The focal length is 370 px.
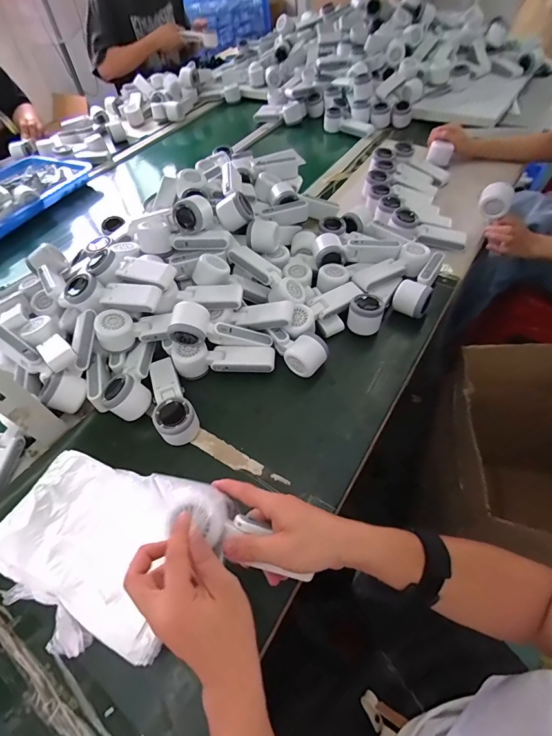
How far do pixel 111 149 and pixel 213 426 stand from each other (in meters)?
1.147

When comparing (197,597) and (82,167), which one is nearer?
(197,597)

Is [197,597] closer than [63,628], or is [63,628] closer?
[197,597]

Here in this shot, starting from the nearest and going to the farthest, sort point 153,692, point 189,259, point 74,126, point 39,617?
point 153,692
point 39,617
point 189,259
point 74,126

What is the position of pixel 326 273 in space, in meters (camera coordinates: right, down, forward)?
(0.094, -0.176, 0.682)

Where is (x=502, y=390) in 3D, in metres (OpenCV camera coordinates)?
(0.649, 0.066, 1.053)

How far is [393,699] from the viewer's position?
1.554ft

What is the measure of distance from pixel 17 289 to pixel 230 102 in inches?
45.33

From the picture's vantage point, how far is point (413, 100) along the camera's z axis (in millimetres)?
1108

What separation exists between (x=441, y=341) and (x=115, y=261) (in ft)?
3.407

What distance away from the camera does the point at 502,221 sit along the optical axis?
735mm

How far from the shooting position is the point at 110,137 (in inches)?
48.35

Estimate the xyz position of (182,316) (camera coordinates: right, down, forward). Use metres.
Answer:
(-0.145, -0.080, 0.570)

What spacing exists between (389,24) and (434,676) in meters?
1.715

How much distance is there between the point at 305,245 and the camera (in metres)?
0.745

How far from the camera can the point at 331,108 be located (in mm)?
1139

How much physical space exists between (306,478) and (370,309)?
0.294m

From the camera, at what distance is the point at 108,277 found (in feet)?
2.044

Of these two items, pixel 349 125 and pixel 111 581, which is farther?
pixel 349 125

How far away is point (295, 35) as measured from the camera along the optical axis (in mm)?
1359

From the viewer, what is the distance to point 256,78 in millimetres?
1355

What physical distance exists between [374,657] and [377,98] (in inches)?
53.34

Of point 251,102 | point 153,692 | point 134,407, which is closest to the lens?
point 153,692
